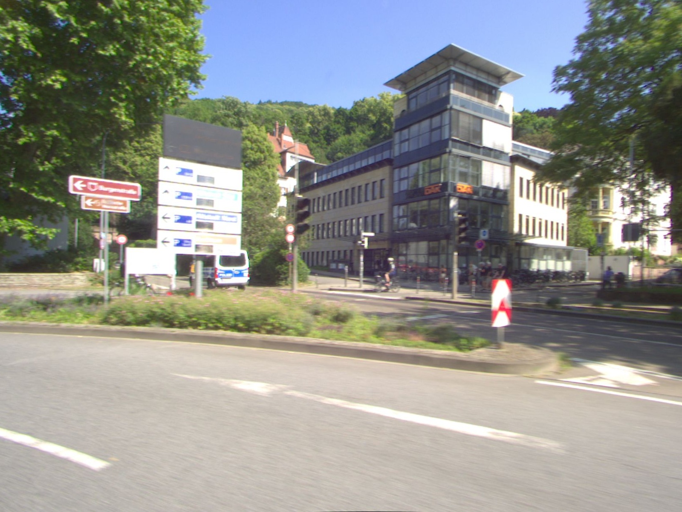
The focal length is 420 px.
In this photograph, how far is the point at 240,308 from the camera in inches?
355

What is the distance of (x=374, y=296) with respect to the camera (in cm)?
2128

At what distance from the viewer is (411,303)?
681 inches

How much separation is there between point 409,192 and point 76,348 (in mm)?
31859

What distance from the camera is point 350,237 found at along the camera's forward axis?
154 ft

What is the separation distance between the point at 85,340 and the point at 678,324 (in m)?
14.3

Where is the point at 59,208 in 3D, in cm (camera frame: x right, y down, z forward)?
(-1734, -282, 2712)

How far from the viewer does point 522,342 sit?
337 inches

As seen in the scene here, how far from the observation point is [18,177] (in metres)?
25.5

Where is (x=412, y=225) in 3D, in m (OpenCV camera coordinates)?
(7.17, -2.97, 41.41)

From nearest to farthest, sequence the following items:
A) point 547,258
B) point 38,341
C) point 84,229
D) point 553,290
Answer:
1. point 38,341
2. point 553,290
3. point 547,258
4. point 84,229

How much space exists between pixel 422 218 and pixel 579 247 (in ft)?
54.0

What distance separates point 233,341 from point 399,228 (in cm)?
3106

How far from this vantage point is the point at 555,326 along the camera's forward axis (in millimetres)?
10895

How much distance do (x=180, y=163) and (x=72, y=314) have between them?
4.32m

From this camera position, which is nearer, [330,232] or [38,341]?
[38,341]

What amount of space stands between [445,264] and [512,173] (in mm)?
12038

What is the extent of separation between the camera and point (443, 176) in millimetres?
37123

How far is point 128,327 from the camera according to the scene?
30.0 ft

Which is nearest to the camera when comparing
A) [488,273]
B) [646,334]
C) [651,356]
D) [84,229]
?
[651,356]

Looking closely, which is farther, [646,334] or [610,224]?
[610,224]

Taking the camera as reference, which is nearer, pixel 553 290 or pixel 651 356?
pixel 651 356

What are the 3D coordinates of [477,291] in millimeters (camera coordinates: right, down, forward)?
(8471, 2107, 25371)
